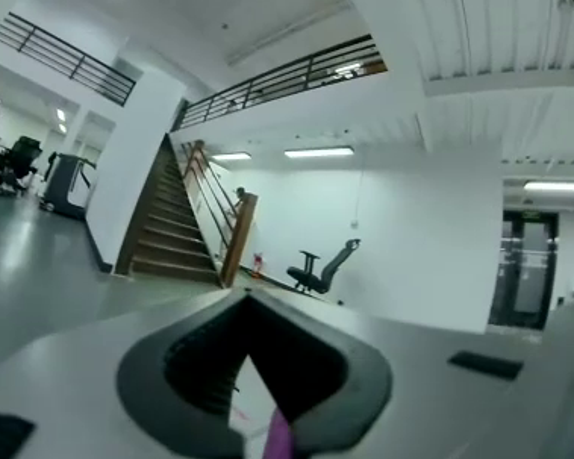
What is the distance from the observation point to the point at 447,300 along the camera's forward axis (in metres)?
2.46

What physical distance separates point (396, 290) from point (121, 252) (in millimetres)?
3027

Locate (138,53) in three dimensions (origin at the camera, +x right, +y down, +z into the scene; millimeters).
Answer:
(-4000, -4694, 4186)

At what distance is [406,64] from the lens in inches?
58.30

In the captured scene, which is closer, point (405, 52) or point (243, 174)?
point (405, 52)

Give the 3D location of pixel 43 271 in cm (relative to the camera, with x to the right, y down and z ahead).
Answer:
(-168.4, 41.9, 111.2)

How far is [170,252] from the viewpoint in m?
2.44

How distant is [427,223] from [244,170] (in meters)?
3.63

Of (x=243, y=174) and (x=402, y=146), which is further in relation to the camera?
(x=243, y=174)

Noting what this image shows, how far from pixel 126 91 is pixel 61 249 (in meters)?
4.74

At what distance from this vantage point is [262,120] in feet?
9.95

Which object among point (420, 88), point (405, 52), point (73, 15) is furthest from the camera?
point (73, 15)

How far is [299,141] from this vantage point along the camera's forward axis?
12.068 ft

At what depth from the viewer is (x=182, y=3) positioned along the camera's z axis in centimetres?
326.3

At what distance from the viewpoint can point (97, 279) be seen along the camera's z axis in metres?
1.48

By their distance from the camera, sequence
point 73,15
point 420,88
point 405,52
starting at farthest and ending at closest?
point 73,15
point 420,88
point 405,52

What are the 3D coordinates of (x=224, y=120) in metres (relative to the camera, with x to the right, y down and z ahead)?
(-1.062, -1.890, 3.558)

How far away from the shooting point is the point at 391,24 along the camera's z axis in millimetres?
1160

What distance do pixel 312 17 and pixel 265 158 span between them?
136.86 inches

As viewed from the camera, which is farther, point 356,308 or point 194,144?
point 194,144

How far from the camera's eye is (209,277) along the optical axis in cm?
272.2

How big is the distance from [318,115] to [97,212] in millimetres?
3092

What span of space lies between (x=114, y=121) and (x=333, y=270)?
5.53 metres
